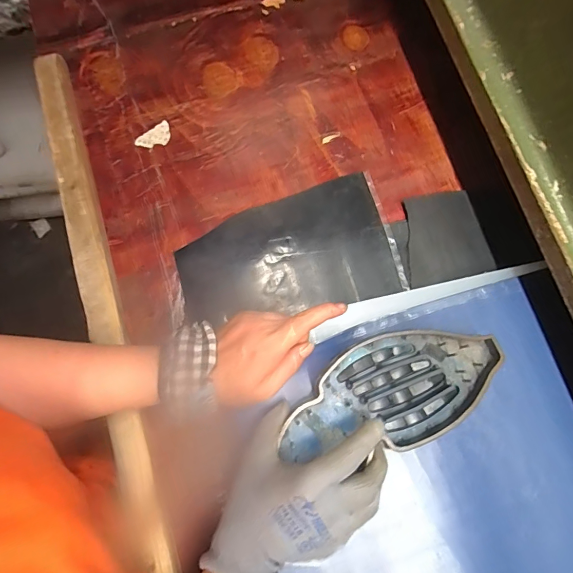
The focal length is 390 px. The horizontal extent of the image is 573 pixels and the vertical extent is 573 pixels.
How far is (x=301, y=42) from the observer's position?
0.513 meters

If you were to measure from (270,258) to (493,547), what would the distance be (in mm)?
342

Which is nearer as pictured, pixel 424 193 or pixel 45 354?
pixel 45 354

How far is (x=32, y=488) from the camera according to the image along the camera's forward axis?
0.213 m

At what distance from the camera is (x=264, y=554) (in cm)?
28.9

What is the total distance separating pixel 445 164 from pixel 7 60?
123.2 cm

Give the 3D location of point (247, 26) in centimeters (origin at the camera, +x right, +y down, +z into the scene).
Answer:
(-5.2, -34.3, 51.7)

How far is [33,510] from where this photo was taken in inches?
8.09

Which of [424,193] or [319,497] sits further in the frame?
[424,193]

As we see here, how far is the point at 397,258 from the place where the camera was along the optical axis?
443mm

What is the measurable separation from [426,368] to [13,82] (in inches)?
55.09

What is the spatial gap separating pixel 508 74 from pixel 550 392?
1.009 ft

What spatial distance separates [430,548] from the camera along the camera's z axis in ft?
1.134

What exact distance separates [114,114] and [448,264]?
438 mm

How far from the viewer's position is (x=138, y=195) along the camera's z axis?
0.456m

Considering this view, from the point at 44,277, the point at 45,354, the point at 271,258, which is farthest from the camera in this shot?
the point at 44,277

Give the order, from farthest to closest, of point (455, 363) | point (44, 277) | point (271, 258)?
point (44, 277) → point (271, 258) → point (455, 363)

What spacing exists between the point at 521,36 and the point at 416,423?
0.355 meters

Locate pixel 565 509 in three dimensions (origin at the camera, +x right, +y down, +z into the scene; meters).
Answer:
(0.252, 0.202, 0.354)

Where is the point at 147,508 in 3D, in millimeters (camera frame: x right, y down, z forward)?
(-130, 207, 365)

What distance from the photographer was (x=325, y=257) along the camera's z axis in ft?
1.442

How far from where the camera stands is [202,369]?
0.324m

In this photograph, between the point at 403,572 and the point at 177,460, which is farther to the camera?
the point at 177,460
